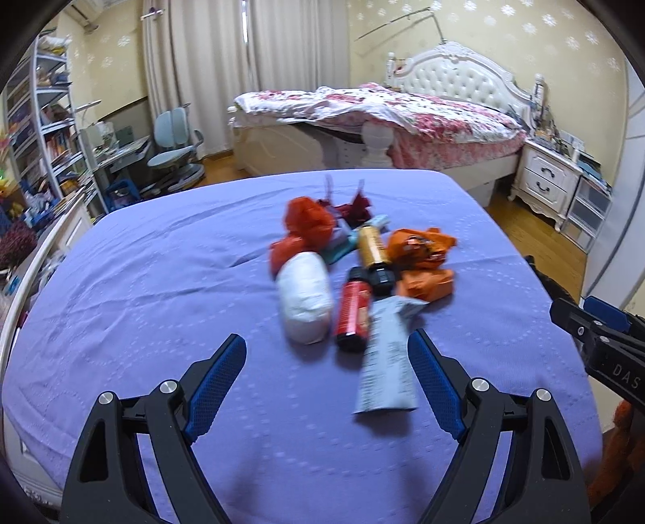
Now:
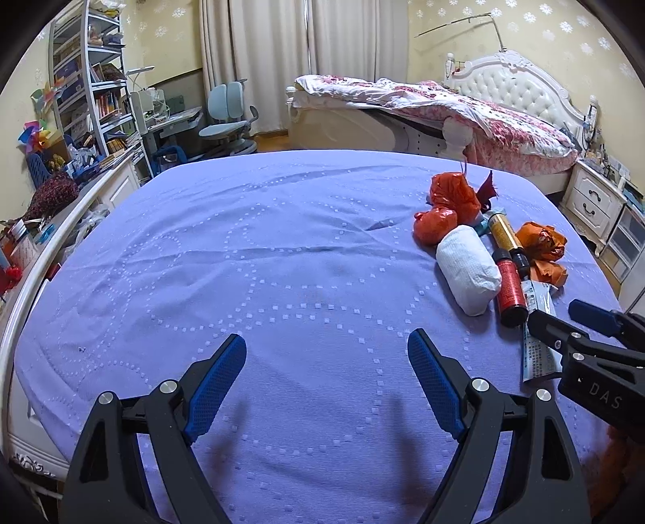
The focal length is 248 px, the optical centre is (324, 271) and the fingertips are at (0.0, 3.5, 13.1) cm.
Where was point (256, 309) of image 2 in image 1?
[140, 346]
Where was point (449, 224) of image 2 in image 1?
[293, 253]
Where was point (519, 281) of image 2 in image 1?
[365, 303]
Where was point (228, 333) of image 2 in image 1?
[124, 365]
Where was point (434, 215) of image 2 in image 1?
[284, 244]
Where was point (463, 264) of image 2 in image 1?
[286, 297]
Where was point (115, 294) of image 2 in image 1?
[63, 340]
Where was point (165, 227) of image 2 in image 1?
[94, 279]
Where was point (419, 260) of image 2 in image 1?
[267, 292]
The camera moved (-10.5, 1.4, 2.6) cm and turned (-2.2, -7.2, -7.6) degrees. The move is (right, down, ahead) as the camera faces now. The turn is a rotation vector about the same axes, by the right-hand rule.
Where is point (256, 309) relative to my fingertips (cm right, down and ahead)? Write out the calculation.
Match in image 1: (140, 346)
Lens distortion: too large to triangulate
Depth by eye ≈ 16.9 cm
Right of the camera ≈ -4.8 cm
Down from the camera ≈ 2.7 cm
Offset = (right, down, depth) - fingertips = (-4.8, 2.7, 16.9) - (0.0, 3.5, 13.1) = (-4.8, -0.8, 3.8) cm
Between the fingers? no
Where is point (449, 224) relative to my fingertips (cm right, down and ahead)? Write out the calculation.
Match in image 1: (293, 253)
Lens distortion: too large to triangulate
Depth by eye ≈ 19.0 cm
Right of the camera ≈ 10.7 cm
Down from the camera ≈ -4.0 cm
Offset = (right, down, depth) - fingertips = (10.7, -4.0, 19.0) - (0.0, 3.5, 13.1) = (10.7, -7.5, 5.9) cm
Between the fingers? no
